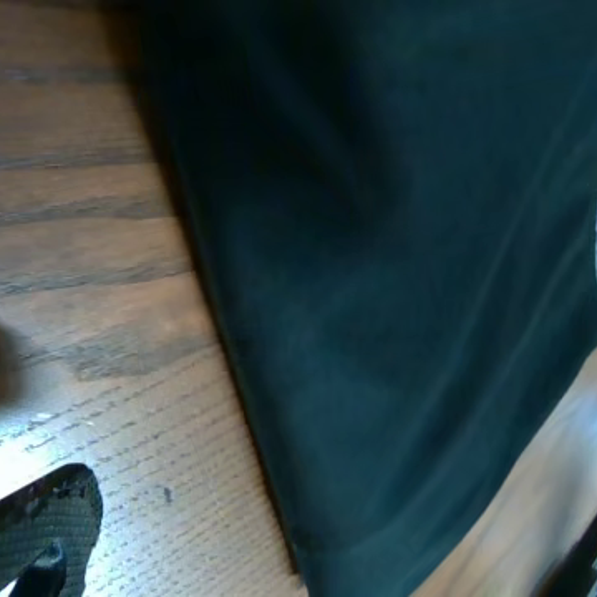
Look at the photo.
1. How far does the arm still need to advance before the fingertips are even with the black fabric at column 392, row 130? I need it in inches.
roughly 2.1 inches
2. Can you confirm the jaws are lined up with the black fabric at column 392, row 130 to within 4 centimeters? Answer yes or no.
no
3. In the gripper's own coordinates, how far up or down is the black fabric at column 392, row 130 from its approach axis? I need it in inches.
up: 2.1 inches
